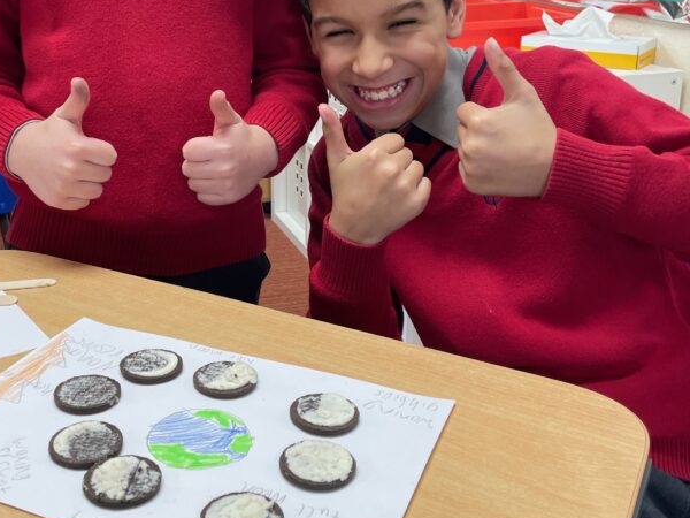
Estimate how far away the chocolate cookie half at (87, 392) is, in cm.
67.0
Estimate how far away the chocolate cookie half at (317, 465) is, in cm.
58.1
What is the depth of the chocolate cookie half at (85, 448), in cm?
60.8
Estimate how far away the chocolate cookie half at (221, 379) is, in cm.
68.7
